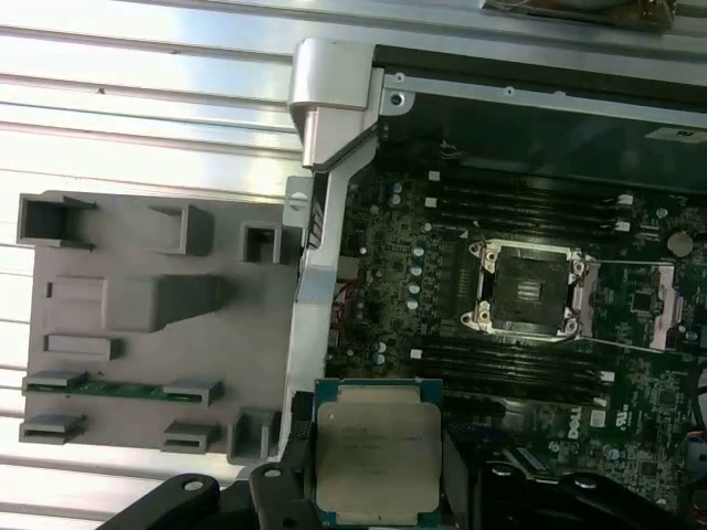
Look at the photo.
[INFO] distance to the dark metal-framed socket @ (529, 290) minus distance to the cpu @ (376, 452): 19.6 cm.
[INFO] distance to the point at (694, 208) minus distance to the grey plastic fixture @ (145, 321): 13.0 cm.
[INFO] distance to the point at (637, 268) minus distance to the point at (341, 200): 13.8 cm.
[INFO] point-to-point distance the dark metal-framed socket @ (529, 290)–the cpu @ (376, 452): 24.2 cm.
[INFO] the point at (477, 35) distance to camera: 37.1 cm.
